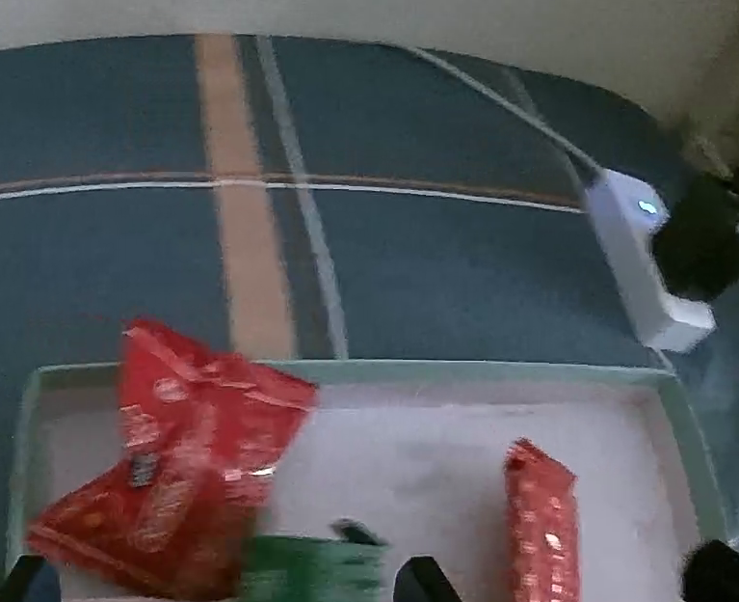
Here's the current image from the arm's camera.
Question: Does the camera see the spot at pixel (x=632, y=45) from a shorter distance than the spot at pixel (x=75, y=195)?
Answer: no

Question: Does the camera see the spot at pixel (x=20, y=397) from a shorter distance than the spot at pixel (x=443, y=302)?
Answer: yes

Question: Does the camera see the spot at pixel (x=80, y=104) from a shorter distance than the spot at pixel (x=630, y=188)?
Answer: yes

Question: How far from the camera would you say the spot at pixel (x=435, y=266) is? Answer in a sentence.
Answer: Seen from the camera, the spot at pixel (x=435, y=266) lies at a depth of 11.9 inches.

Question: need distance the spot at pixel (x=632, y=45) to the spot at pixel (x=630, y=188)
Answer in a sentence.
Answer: Going straight from the spot at pixel (x=632, y=45) to the spot at pixel (x=630, y=188) covers 8.7 inches.

